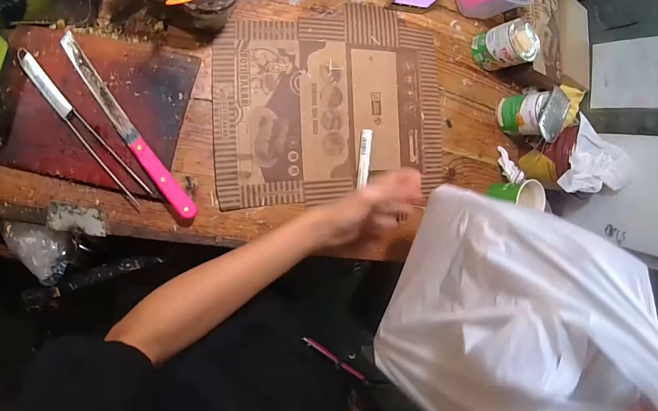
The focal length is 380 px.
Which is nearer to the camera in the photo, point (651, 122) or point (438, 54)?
point (438, 54)

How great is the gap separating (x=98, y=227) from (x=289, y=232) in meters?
0.273

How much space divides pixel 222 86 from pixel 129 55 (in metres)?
0.135

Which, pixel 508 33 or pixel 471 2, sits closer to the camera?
pixel 508 33

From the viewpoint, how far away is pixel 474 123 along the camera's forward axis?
1.986 feet

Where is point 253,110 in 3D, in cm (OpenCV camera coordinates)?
(-10.2, -12.7, 48.7)

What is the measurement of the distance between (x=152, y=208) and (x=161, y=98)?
14.1cm

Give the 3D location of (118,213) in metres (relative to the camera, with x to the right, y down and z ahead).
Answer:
(-0.276, 0.007, 0.438)

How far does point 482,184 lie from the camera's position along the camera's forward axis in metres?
0.613

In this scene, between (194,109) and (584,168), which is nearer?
(194,109)

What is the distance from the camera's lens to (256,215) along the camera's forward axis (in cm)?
50.3

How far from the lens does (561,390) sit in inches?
7.38

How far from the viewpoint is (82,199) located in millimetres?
420

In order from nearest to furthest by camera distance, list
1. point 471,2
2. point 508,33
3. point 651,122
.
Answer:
point 508,33 → point 471,2 → point 651,122

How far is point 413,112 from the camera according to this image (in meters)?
0.566

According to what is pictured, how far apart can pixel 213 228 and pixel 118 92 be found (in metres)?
0.221

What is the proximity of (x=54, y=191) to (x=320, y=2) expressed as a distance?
457 mm

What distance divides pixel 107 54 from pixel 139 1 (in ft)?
0.308

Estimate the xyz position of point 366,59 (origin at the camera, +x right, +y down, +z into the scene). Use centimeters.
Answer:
(5.3, -21.8, 53.3)

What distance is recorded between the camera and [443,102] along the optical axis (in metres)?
0.584

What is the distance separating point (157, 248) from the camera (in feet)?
1.767

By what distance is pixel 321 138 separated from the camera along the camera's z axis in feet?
1.712

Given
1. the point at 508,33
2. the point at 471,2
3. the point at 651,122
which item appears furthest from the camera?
the point at 651,122
